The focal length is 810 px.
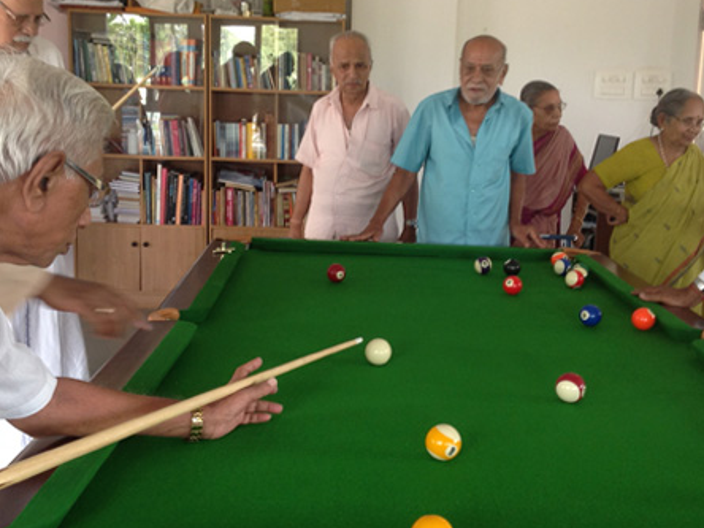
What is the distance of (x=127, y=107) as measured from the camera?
571 cm

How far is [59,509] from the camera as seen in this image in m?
1.04

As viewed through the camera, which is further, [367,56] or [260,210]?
[260,210]

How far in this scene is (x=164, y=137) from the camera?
5.68 meters

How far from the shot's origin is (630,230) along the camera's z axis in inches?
148

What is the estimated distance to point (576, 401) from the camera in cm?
160

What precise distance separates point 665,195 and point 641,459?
260cm

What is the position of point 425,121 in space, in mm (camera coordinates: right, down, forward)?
(322, -624, 3521)

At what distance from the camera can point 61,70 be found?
1.29 m

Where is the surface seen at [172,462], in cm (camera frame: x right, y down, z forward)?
(-29, 31, 128)

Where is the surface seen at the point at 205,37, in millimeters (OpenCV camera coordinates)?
(-999, -1544, 5484)

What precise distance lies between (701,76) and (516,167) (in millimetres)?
2930

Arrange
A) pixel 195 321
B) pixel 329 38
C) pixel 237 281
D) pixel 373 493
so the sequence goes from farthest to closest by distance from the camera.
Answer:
pixel 329 38 > pixel 237 281 > pixel 195 321 > pixel 373 493

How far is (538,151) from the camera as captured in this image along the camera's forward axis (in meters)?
4.46

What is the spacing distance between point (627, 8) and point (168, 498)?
18.2ft

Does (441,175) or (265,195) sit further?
(265,195)

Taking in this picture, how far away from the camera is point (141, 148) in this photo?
18.7 feet

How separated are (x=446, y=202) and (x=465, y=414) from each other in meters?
2.10

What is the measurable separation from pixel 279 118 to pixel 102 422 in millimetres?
4593

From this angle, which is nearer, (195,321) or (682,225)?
(195,321)

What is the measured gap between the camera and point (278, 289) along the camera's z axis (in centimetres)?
247

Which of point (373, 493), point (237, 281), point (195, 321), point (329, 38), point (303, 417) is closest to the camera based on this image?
point (373, 493)

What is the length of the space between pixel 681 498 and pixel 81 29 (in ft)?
17.6
